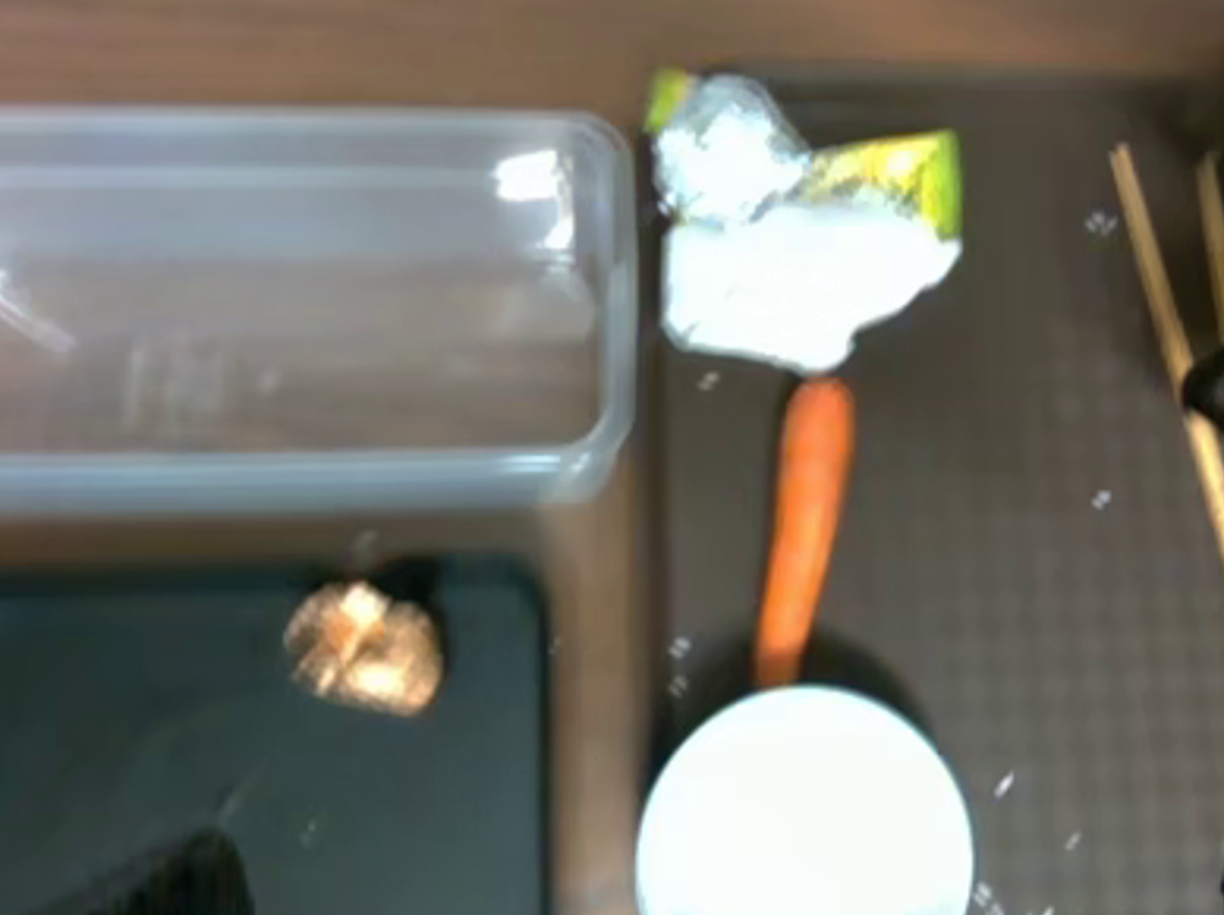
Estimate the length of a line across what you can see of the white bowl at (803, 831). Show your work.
Physical span ≈ 12.1 cm
Opposite edges: (637, 864), (970, 864)
Apparent span = 970 - 637 = 333 px
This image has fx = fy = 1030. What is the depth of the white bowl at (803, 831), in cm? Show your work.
Distance = focal length · physical span / apparent span = 1030 · 12.1 / 333 = 37.4 cm
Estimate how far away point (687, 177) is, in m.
0.45
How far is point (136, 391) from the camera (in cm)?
43.4
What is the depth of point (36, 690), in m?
0.41
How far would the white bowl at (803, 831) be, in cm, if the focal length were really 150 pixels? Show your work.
Distance = focal length · physical span / apparent span = 150 · 12.1 / 333 = 5.5 cm
